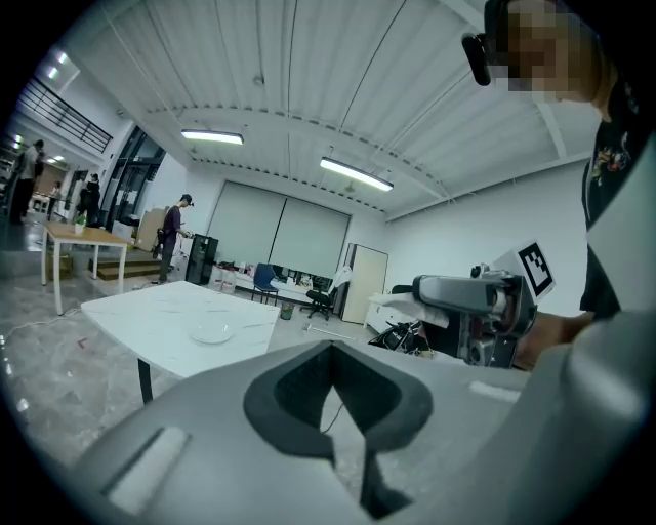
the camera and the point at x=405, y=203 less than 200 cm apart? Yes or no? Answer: no
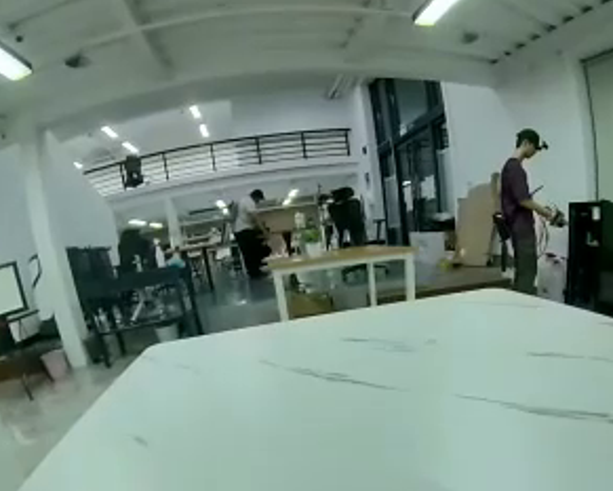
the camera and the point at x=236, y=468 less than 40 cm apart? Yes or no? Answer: yes
